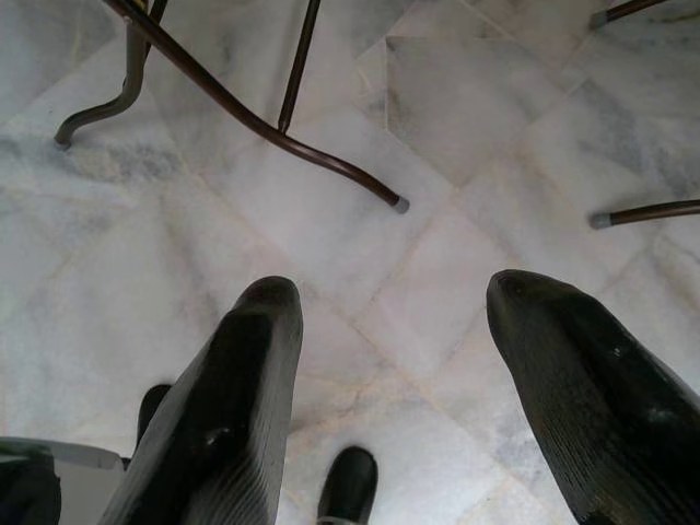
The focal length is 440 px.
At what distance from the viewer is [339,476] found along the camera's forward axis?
614 millimetres

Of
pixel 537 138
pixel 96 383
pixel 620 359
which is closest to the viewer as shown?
pixel 620 359

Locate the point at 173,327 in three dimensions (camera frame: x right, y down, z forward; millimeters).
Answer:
(-280, 104, 702)

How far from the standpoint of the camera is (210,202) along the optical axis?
2.489ft

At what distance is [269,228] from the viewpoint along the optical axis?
0.743m

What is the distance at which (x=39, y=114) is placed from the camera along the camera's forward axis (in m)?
0.834

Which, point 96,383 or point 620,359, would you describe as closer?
point 620,359

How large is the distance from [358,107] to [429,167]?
0.577 feet

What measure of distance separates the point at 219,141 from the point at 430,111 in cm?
38.8

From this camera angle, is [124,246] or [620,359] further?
[124,246]

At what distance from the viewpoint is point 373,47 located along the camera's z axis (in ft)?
2.776

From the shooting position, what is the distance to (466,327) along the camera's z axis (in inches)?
26.97

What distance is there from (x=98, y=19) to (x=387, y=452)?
0.993m

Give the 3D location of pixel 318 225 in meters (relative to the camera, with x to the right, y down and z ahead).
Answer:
(-0.051, -0.061, 0.742)

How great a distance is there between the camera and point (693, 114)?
81.2cm

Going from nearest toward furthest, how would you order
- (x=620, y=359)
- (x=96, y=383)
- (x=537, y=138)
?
(x=620, y=359)
(x=96, y=383)
(x=537, y=138)

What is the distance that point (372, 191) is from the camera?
2.274 feet

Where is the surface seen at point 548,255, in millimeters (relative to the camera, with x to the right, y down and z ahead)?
(325, -12, 717)

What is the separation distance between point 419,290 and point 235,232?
320mm

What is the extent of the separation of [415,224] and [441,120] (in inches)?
8.35

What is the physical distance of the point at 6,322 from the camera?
28.23 inches

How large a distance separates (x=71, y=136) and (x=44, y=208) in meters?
0.136

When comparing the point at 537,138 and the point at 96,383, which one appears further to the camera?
the point at 537,138
